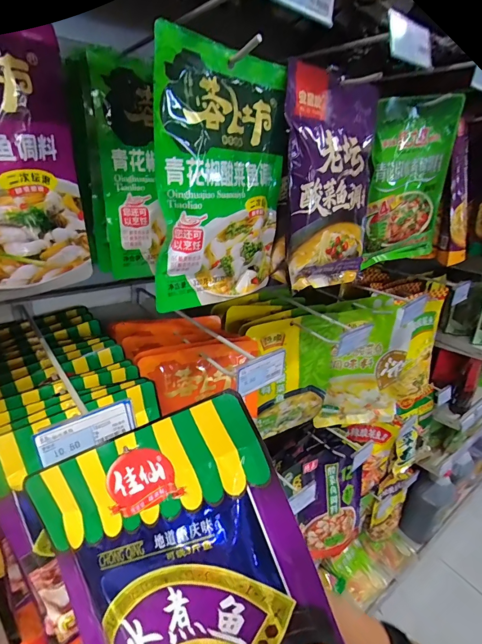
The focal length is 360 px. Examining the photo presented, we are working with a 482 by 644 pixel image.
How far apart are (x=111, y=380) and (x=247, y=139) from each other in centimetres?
33.2

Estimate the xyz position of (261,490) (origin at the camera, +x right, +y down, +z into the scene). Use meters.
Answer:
(0.013, 0.103, 0.217)

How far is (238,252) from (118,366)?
0.221 metres

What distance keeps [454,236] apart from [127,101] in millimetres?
642

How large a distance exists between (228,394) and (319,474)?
29.84 inches

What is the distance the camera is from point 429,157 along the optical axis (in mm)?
619

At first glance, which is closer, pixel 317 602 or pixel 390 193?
pixel 317 602

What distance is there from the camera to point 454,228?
2.336 feet

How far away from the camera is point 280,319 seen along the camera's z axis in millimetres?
696

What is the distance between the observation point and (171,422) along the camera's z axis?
233mm

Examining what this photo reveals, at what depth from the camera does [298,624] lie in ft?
0.680

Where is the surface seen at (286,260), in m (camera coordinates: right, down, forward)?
(0.061, -0.083, 0.479)

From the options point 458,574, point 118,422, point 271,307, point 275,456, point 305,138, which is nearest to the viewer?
point 118,422

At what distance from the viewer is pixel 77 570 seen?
25.7cm

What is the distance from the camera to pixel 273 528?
8.46 inches

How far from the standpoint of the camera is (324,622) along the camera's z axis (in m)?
0.206

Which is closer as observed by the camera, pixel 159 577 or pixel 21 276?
pixel 159 577

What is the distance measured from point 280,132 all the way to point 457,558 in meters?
1.952

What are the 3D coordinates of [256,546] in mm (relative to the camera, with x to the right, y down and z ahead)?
(9, 135, 215)

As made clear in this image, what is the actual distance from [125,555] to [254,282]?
332 mm

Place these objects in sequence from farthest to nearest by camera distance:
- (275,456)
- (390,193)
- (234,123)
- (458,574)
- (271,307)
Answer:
(458,574) → (275,456) → (271,307) → (390,193) → (234,123)

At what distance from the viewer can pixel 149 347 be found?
0.556 metres

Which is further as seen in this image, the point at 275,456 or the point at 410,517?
the point at 410,517
